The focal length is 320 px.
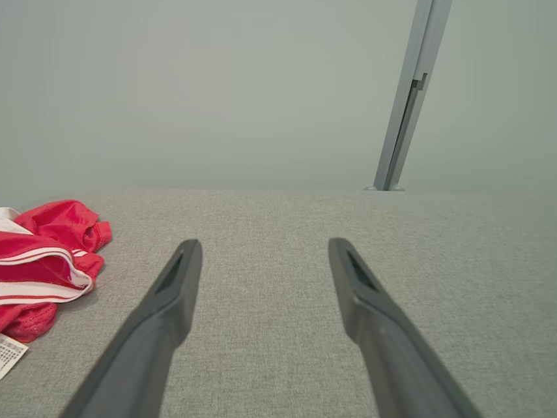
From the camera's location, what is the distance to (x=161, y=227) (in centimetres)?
36.6

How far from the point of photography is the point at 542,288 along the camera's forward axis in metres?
0.301

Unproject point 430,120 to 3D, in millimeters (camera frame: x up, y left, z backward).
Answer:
(200, -344, -737)

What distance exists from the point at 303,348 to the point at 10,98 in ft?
2.544

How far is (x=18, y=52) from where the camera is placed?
1.968ft

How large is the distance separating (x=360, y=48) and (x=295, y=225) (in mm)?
455

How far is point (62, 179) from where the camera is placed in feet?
2.416

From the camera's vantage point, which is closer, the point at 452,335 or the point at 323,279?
the point at 452,335

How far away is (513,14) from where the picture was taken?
0.636m

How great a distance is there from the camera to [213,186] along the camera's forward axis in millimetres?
770

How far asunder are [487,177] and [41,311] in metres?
0.933

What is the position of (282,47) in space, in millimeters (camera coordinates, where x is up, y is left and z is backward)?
(313, -7, -638)

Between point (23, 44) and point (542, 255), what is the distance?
894 millimetres

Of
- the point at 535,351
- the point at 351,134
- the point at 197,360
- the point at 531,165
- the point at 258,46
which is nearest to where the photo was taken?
the point at 197,360

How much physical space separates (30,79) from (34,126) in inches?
3.91

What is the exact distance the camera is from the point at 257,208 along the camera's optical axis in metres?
0.420

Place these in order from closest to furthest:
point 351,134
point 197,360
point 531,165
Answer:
1. point 197,360
2. point 351,134
3. point 531,165

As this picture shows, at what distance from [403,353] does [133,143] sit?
2.462 feet

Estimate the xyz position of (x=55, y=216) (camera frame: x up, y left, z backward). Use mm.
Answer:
(-9, 252, -351)

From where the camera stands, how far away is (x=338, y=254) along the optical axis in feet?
0.321

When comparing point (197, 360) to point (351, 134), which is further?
point (351, 134)

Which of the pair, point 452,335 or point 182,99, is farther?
point 182,99

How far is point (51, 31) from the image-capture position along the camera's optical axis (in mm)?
590
